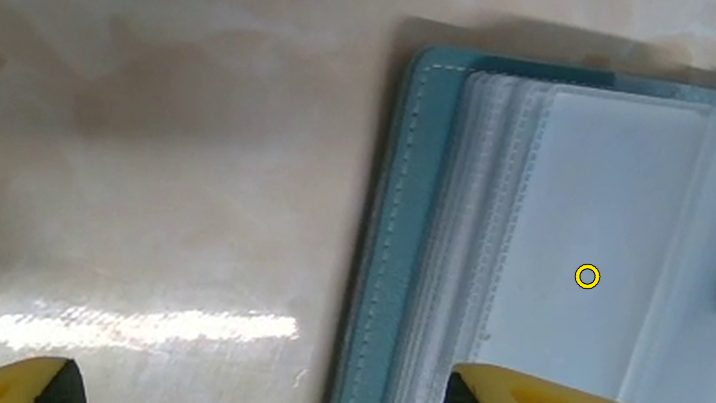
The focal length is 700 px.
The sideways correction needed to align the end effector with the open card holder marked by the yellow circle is 7.1 centimeters to the right.
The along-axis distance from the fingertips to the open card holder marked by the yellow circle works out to 5.4 centimeters.
